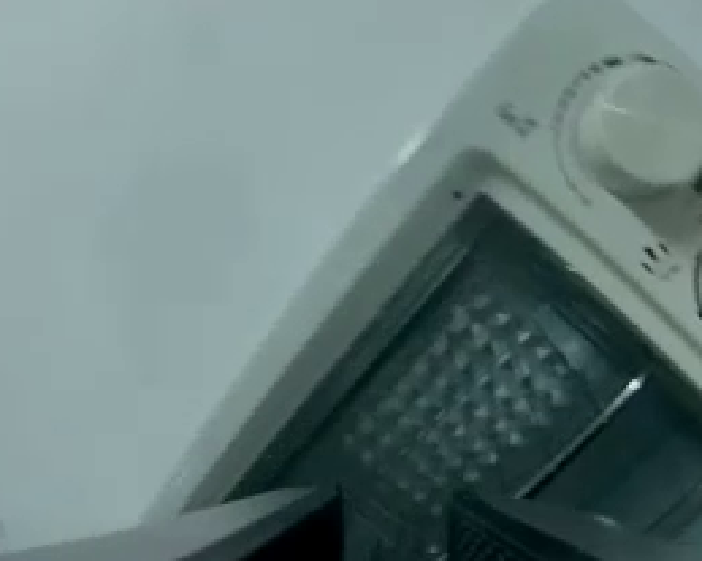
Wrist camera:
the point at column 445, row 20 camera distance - 0.389 m
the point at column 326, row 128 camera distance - 0.426 m
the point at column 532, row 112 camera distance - 0.112 m
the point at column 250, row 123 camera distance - 0.450 m
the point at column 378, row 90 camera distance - 0.410 m
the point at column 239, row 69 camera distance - 0.452 m
